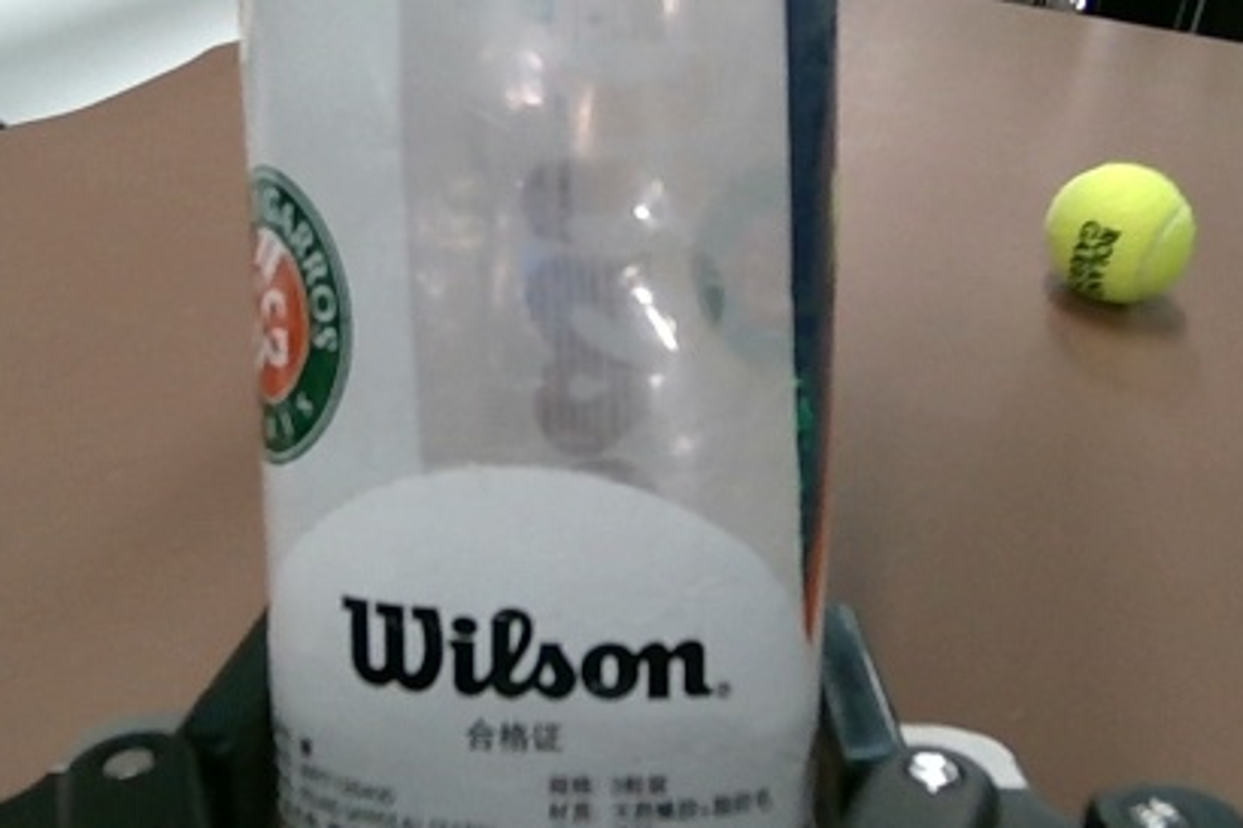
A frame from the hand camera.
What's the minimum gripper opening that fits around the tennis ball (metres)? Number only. 0.066
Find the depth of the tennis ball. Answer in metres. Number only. 0.552
